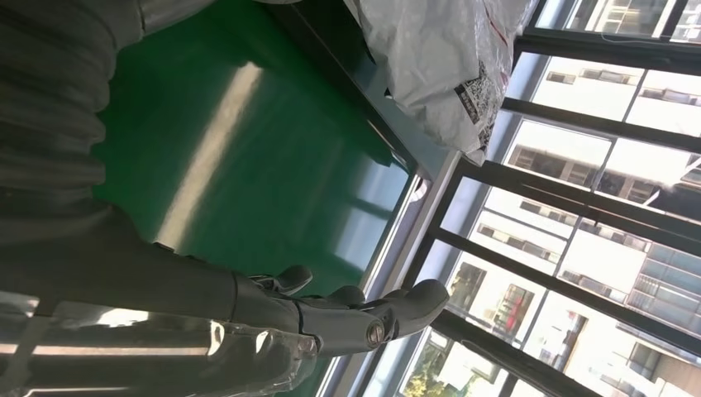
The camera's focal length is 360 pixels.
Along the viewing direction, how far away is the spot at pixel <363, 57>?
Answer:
Maybe 40.5 centimeters.
